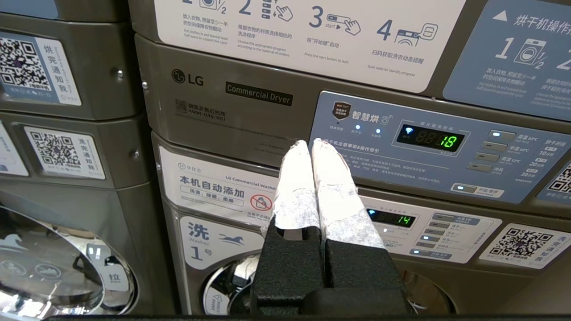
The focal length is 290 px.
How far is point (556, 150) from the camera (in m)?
0.317
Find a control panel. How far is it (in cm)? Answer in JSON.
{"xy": [437, 146], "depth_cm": 32.8}
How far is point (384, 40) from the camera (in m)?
0.268
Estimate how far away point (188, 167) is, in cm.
40.7
